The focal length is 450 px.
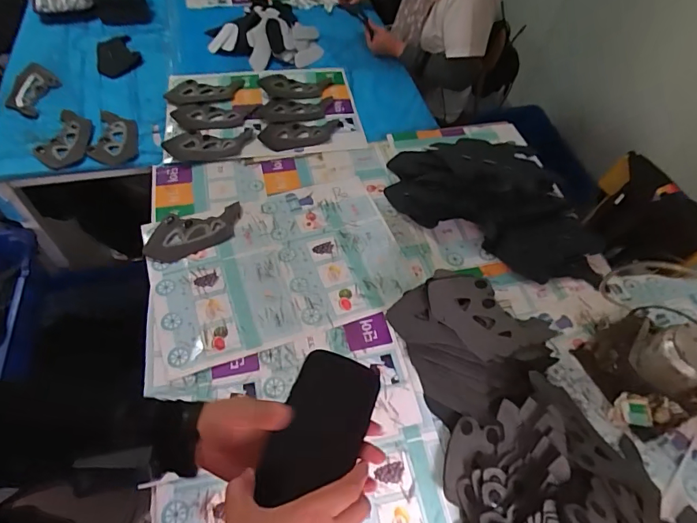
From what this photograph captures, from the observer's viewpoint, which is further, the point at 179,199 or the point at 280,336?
the point at 179,199

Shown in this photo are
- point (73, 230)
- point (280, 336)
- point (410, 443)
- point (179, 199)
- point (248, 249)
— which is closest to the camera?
point (410, 443)

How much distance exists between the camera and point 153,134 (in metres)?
1.196

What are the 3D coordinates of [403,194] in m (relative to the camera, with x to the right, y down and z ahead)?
(0.134, -0.165, 1.097)

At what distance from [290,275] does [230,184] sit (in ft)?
1.097

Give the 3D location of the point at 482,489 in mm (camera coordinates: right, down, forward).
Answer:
(209, 356, 696)

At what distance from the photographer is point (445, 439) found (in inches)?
30.78

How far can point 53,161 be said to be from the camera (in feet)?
3.729

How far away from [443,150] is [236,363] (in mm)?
725

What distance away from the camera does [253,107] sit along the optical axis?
4.245ft

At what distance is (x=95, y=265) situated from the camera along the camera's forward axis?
59.10 inches

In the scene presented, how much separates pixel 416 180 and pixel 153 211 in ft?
2.088

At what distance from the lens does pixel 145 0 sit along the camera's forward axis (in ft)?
5.131

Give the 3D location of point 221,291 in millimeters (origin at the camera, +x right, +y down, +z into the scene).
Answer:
(-266, 62, 935)

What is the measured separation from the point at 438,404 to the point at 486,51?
4.157ft

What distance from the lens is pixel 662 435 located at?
2.691ft

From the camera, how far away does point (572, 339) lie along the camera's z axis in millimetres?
913

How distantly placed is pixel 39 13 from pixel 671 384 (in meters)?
2.068

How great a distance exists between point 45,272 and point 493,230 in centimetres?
138.9

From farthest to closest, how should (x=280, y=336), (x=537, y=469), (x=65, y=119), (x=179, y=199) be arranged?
1. (x=65, y=119)
2. (x=179, y=199)
3. (x=280, y=336)
4. (x=537, y=469)

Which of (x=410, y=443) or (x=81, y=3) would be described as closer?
(x=410, y=443)

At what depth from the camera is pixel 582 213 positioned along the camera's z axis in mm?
1563

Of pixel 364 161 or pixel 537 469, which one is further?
pixel 364 161
